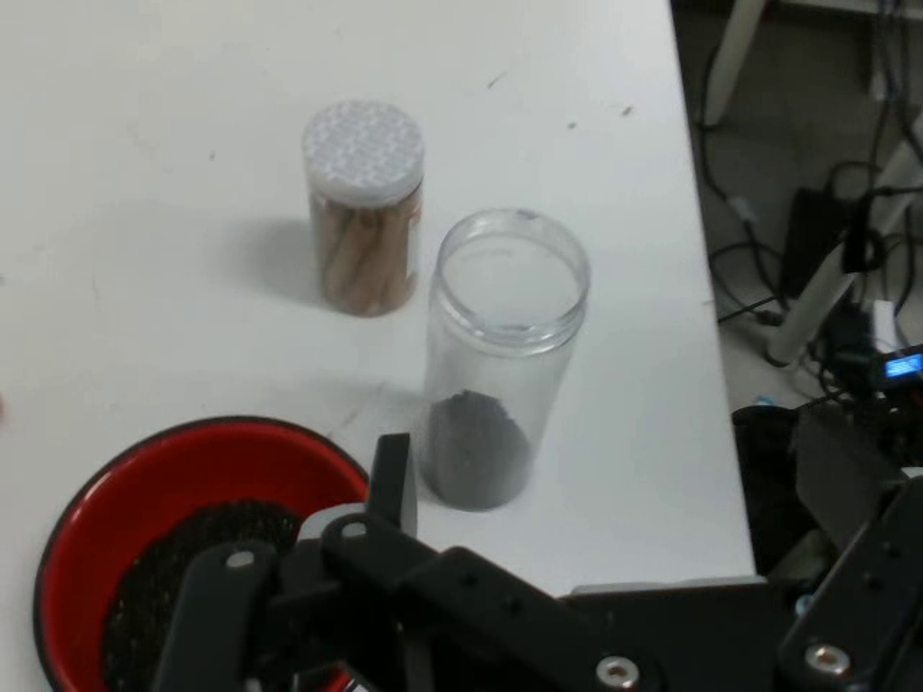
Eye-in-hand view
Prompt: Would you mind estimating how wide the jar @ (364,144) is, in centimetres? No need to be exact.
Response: 6 cm

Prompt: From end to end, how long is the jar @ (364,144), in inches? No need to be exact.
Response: 5 in

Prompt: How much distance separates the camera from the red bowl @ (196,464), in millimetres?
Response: 429 mm

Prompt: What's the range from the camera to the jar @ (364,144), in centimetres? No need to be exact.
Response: 45 cm

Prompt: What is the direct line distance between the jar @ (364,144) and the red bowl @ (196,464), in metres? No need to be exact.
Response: 0.18 m

